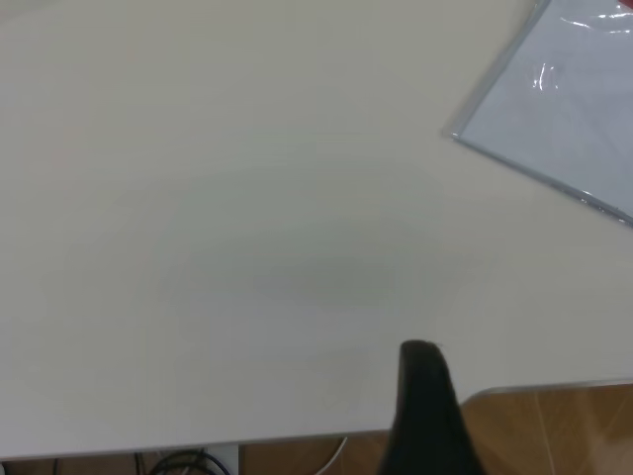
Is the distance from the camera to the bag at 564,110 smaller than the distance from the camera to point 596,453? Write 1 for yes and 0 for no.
1

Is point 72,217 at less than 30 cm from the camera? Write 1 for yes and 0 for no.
0

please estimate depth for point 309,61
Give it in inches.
Looks like 23.8 in.

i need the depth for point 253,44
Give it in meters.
I'd estimate 0.615 m.

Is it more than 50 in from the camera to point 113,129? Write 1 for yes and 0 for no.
0

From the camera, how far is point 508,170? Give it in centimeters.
I'd say 54.7 cm.

